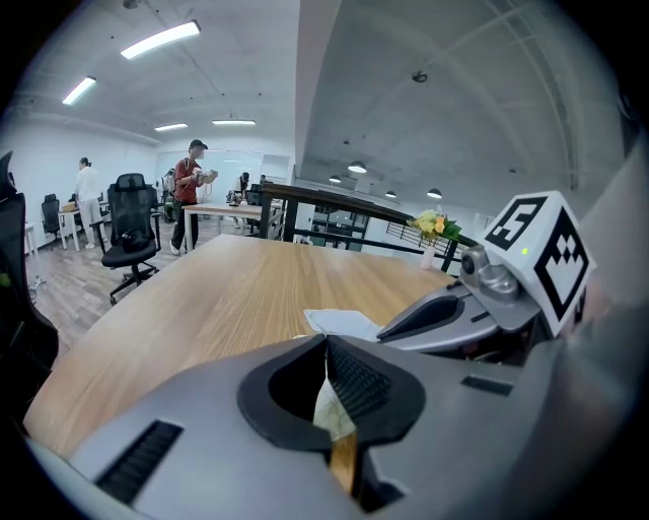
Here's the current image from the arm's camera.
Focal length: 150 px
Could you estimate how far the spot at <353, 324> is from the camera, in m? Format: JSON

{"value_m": 0.19}

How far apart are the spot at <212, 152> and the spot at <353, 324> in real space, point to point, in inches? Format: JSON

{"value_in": 242}

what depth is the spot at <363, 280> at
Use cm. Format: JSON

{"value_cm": 46}

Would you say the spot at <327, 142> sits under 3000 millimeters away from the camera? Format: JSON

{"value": false}

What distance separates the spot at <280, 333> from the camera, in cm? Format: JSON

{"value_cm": 22}

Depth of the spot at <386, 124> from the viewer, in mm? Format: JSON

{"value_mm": 2863}

